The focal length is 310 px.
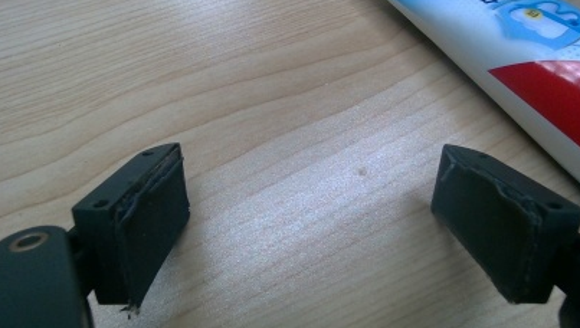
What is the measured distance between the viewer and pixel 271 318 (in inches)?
3.60

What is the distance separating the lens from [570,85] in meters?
0.095

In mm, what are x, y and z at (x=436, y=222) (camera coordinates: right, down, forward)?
(49, 20, 104)

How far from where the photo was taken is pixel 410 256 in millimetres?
99

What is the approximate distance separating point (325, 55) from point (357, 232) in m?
0.076

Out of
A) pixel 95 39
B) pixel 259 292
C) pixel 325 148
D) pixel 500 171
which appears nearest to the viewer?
pixel 500 171

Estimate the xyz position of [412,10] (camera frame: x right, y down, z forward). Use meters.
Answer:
(0.049, -0.061, 0.125)

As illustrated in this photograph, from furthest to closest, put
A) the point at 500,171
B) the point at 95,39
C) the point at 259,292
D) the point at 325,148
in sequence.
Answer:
1. the point at 95,39
2. the point at 325,148
3. the point at 259,292
4. the point at 500,171

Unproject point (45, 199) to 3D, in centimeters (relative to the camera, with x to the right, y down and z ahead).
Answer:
(-8.3, 1.2, 10.5)

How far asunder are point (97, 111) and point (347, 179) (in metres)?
0.099

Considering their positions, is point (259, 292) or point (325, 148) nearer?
point (259, 292)

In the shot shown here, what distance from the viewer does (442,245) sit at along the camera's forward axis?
0.101 m

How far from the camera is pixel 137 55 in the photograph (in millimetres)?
132

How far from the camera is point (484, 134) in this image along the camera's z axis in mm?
119

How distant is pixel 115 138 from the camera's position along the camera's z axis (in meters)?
0.116

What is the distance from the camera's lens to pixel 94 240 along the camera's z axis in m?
0.062

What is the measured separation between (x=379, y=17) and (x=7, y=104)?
0.158 meters

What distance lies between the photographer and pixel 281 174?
111mm

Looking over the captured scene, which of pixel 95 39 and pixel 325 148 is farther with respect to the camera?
pixel 95 39

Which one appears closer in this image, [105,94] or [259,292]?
[259,292]

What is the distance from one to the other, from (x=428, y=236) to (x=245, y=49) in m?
0.102

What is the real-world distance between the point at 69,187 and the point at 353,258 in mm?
99
